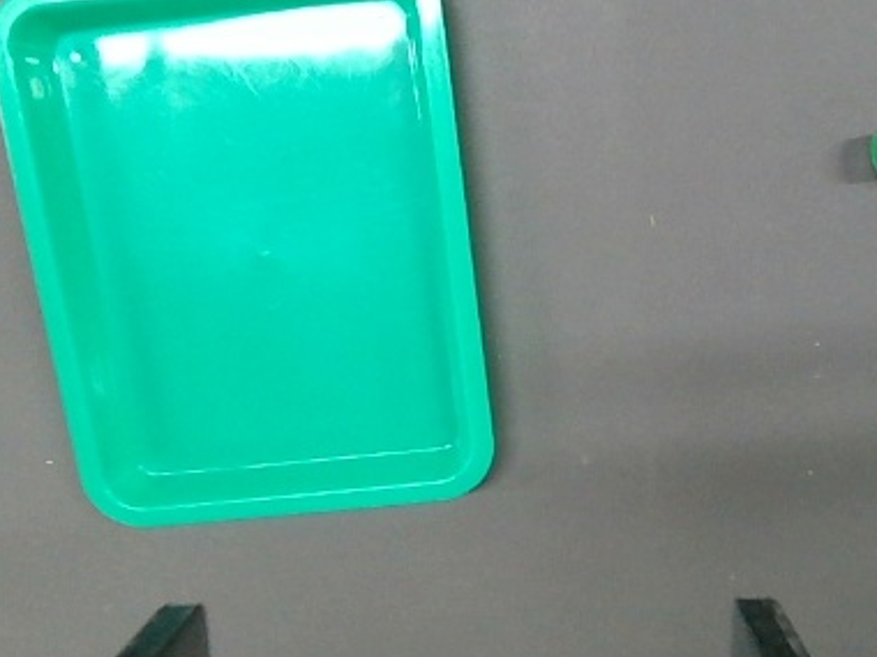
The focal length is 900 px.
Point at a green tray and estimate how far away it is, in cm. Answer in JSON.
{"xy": [234, 130], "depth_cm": 54.4}
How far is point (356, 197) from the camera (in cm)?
55.1
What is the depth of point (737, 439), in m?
0.584
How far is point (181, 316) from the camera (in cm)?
56.9
